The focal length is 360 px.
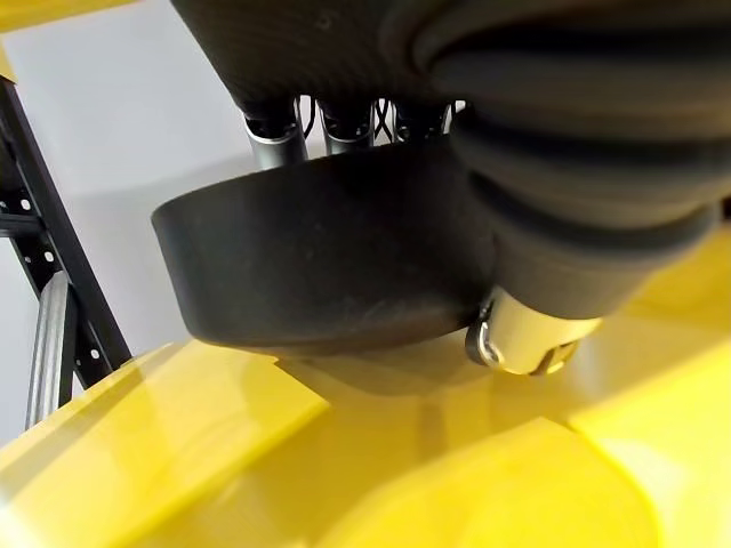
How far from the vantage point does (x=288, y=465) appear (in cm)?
11.2

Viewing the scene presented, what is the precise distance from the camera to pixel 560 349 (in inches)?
3.58

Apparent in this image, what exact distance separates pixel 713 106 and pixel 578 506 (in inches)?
3.54

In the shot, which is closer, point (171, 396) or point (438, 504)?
point (438, 504)

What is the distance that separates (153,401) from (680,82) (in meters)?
0.190

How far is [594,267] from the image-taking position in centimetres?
6.2

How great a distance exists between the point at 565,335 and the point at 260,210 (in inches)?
3.30

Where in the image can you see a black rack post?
(46, 228)

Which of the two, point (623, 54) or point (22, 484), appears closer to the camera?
point (623, 54)

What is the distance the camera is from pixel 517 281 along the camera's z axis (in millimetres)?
77

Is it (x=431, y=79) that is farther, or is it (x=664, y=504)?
(x=664, y=504)

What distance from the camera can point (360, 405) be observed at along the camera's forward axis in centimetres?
12.9

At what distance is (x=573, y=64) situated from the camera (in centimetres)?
4.4

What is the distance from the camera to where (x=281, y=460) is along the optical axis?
11.3 cm

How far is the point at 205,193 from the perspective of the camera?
0.100 metres

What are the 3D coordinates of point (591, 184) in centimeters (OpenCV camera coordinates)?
(3.1, -1.6, 5.1)

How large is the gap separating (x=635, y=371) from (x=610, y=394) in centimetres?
1.5

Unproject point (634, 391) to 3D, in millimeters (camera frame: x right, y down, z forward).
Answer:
(82, 30, 112)
